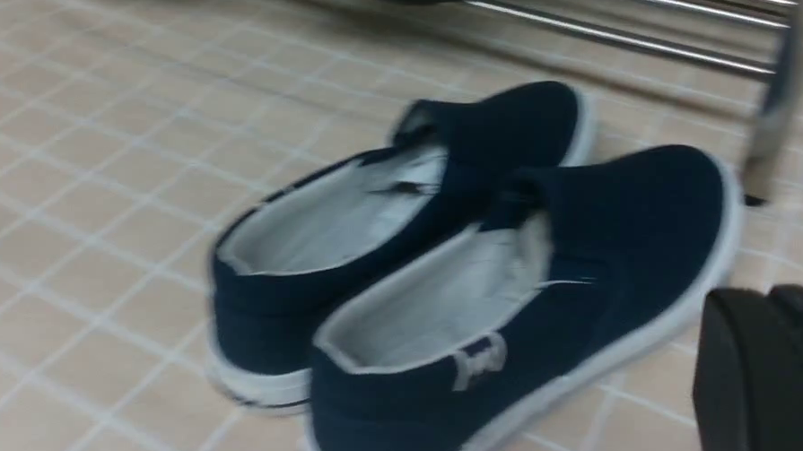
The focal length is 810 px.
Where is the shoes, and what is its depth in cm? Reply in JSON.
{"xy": [473, 245], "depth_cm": 37.4}
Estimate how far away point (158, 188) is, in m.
0.490
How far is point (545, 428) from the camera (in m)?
0.358
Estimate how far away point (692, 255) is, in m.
0.393
